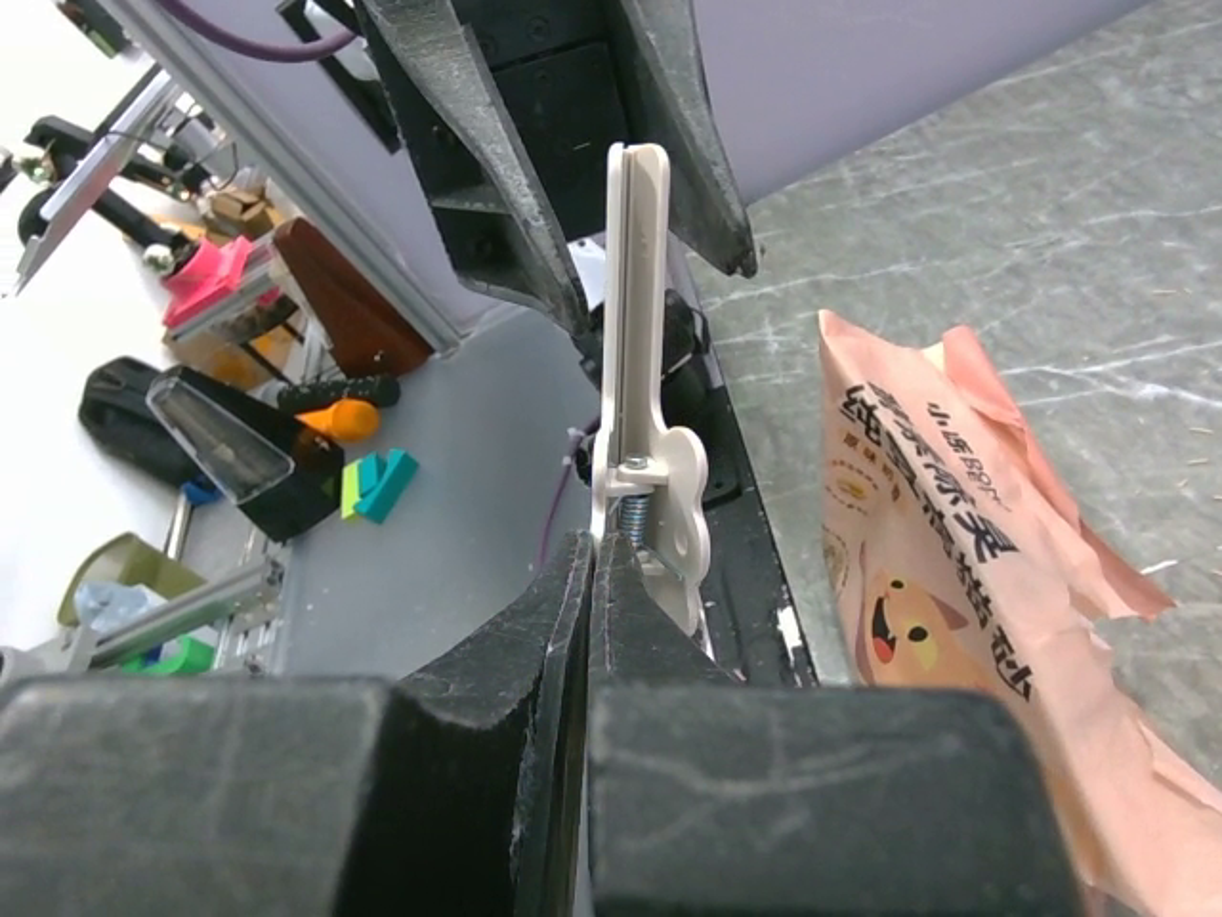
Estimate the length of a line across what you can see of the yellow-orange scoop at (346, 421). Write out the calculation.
True size ~ 6.9 cm
Opposite edges: (318, 431), (376, 411)
Size in pixels = sqrt((376 - 318)**2 + (431 - 411)**2) = 61 px
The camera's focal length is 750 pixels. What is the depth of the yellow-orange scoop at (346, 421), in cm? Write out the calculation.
Distance from the camera = focal length * true size / size in pixels = 750 * 6.9 / 61 = 84.8 cm
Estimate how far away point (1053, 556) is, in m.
0.310
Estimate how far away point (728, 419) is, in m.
0.630
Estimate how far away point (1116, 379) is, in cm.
49.6
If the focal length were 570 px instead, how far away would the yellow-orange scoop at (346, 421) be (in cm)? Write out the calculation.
Distance from the camera = focal length * true size / size in pixels = 570 * 6.9 / 61 = 64.5 cm
